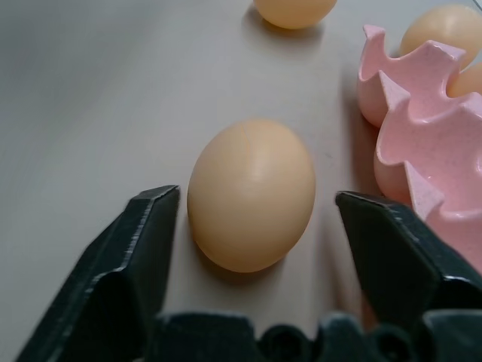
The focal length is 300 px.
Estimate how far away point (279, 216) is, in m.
0.081
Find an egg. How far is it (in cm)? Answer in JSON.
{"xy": [251, 188], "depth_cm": 8.3}
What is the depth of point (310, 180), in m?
0.091
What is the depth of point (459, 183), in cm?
11.5
